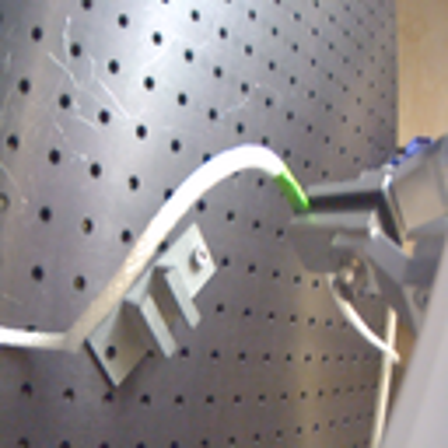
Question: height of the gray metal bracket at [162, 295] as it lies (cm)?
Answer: 2.9 cm

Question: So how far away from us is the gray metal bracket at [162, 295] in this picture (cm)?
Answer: 22.0 cm

